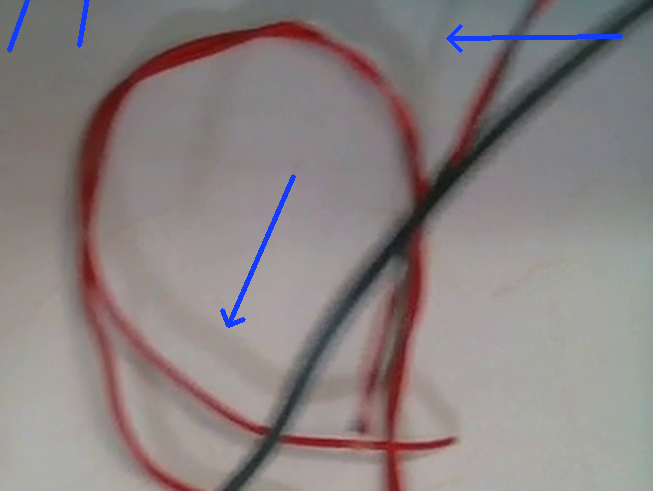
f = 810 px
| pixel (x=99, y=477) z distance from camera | 24.0 cm. |
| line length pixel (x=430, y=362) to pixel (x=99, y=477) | 13.8 cm. |
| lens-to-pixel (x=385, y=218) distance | 31.7 cm. |
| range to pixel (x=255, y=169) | 28.6 cm. |
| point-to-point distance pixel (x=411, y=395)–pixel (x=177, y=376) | 10.0 cm. |
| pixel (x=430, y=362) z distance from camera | 32.1 cm. |
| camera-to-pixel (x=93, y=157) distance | 25.1 cm. |
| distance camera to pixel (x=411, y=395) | 31.4 cm. |
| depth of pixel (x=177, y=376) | 25.7 cm. |
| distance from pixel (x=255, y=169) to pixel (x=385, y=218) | 5.9 cm. |
